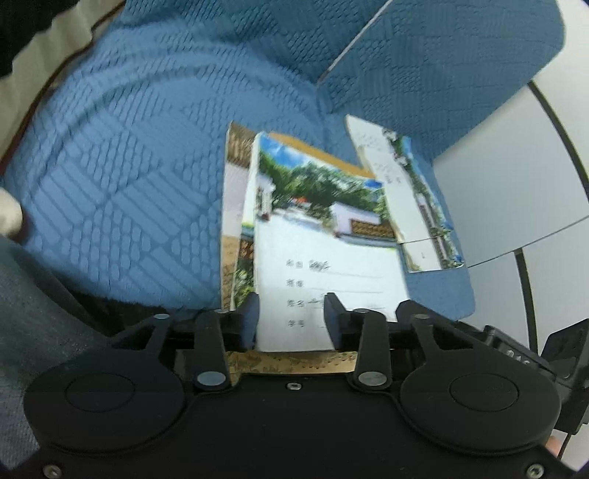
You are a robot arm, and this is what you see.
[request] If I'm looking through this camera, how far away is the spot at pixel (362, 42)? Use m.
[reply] Around 0.341 metres
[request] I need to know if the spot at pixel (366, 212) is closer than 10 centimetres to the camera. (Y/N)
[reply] N
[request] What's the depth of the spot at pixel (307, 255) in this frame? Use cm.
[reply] Around 24.7 centimetres
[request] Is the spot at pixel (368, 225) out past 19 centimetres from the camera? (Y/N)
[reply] Y
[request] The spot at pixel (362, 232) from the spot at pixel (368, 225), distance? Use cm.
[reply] Around 1.6 centimetres
